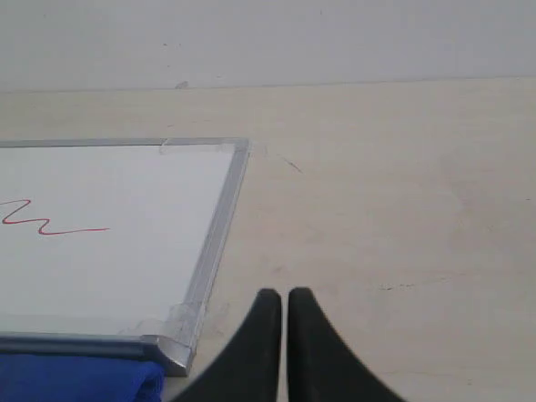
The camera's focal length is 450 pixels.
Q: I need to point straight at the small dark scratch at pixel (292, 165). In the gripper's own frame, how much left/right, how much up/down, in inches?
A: It's 0.3 inches to the right and 2.5 inches down.
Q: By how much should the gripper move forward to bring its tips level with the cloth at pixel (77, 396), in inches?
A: 3.9 inches ahead.
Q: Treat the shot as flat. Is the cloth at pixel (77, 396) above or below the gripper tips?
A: In the shot, the cloth at pixel (77, 396) is below the gripper tips.
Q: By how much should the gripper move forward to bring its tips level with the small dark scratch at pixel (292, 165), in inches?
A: 14.7 inches ahead.
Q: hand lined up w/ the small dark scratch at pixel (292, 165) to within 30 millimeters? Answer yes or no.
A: No
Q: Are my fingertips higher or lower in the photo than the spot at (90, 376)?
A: In the photo, the fingertips appear higher than the spot at (90, 376).
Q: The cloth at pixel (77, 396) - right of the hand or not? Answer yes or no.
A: No
